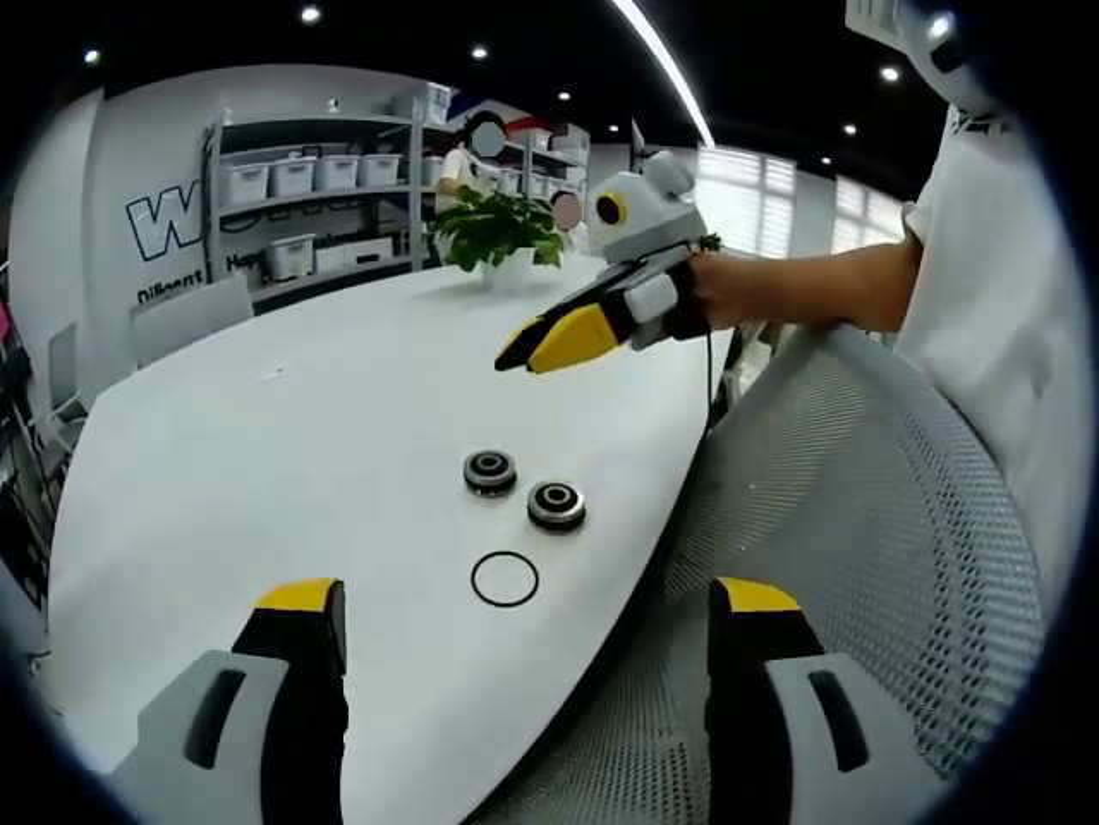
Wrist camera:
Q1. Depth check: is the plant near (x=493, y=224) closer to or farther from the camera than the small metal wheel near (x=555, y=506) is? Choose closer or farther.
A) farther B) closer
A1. A)

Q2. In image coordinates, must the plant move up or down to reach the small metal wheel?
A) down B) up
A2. A)

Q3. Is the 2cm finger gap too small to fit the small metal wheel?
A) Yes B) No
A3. A)

